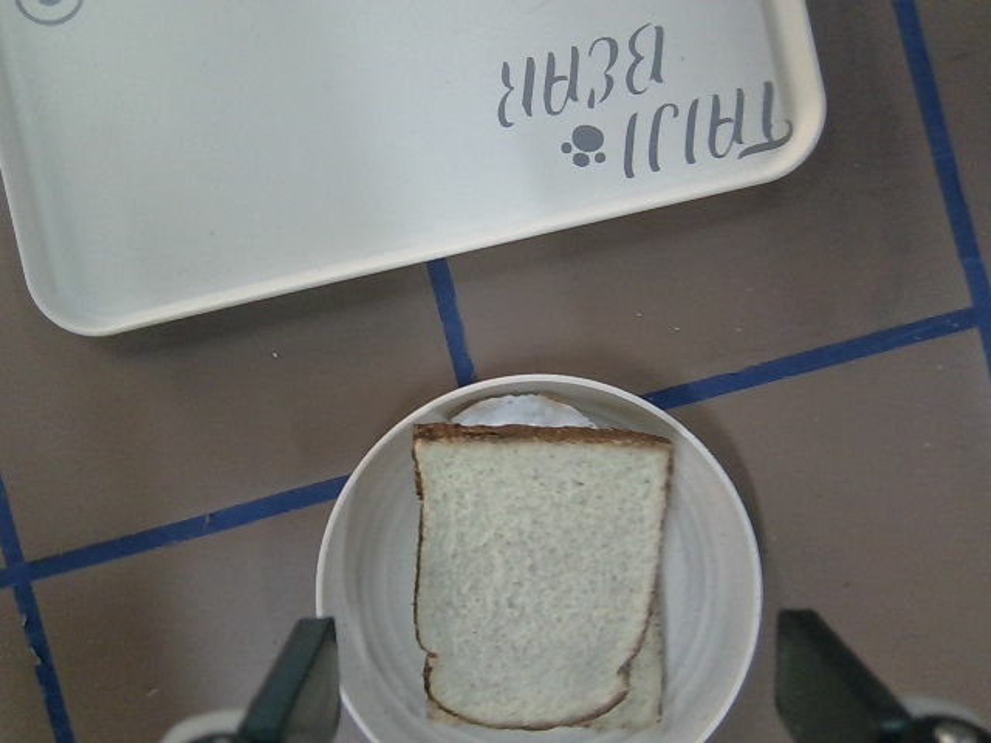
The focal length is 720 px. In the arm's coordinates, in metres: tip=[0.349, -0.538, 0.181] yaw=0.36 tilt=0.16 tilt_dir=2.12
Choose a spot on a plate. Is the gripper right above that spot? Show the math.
Plate: pixel (709, 564)
Going straight down, the gripper lands at: (538, 521)
Error right in the image ~ 0.080 m
Error up in the image ~ -0.027 m
Image right, in the arm's axes = (cos(yaw), sin(yaw)) = (cos(0.36), sin(0.36)) = (0.936, 0.352)
Image up, in the arm's axes = (-sin(yaw), cos(yaw)) = (-0.352, 0.936)
Move = error right * image right + error up * image up = 0.080 * (0.936, 0.352) + (-0.027) * (-0.352, 0.936) = (0.084, 0.003) m
Goal = tip + move = (0.349, -0.538) + (0.084, 0.003) = (0.433, -0.535) m
Length of the move = sqrt(0.084**2 + 0.003**2) = 0.084 m
Lined up (within 0.02 m)? 0.084 >= 0.02, so no
